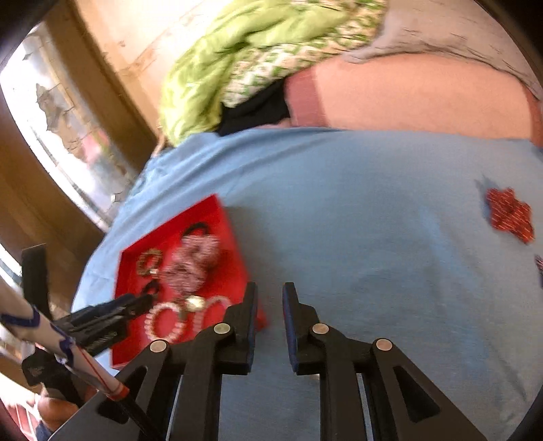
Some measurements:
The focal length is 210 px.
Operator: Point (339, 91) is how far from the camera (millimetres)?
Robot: 380 mm.
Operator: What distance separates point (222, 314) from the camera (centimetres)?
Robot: 23.3 cm.
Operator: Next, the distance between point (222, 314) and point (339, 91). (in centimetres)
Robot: 50.5 cm.
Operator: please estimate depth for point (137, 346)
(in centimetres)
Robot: 23.3 cm.
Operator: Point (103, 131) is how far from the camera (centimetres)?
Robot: 70.9 cm.
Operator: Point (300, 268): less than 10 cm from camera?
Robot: Nope.
